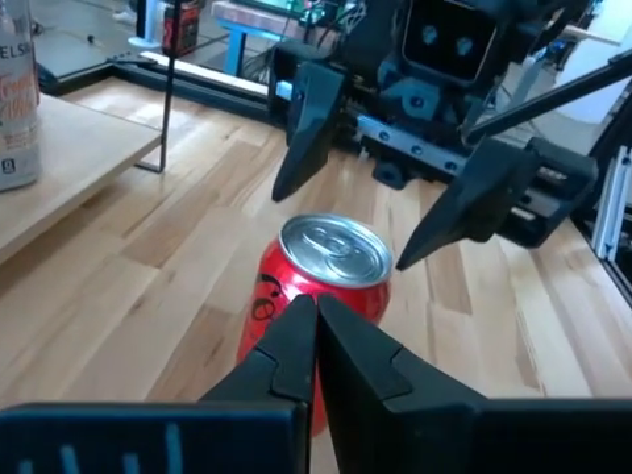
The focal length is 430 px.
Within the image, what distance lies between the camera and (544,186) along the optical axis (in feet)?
0.74

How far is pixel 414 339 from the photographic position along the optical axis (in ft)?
1.14

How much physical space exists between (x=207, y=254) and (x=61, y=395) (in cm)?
16.3

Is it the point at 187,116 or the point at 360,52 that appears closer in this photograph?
the point at 360,52

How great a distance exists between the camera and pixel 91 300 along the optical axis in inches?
11.24

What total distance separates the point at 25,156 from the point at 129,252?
0.10m

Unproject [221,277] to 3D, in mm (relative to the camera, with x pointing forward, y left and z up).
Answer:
(344, 77, -33)

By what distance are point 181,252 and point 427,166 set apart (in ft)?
0.70

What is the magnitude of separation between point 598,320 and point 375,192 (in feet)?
0.88

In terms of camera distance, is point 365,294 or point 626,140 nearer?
point 365,294

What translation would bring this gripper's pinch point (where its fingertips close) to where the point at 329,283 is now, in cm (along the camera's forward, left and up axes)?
(7.2, -0.5, 0.0)

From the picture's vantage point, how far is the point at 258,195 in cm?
46.7

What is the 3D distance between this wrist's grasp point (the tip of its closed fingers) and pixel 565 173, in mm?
169

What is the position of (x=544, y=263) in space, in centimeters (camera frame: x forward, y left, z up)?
(50.9, -25.9, -3.1)

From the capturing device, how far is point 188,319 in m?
0.30

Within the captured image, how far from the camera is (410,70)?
0.785 ft

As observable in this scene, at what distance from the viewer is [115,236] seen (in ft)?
1.14

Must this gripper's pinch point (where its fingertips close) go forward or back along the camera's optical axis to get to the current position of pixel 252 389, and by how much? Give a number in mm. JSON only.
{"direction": "back", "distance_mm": 50}

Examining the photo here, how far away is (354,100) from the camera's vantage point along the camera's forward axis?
0.25 metres

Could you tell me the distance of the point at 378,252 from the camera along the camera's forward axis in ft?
0.67

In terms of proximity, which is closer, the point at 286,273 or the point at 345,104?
the point at 286,273

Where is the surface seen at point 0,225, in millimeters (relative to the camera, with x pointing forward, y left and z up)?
(259, 206, 7)

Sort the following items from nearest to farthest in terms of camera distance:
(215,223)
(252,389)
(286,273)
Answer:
(252,389) < (286,273) < (215,223)

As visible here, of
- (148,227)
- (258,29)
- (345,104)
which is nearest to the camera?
(345,104)

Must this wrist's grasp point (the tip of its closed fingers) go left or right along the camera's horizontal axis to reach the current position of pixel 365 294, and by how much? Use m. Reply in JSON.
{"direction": "right", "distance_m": 0.021}

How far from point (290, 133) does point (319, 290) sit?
4.85 inches

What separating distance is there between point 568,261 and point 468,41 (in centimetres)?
40.5
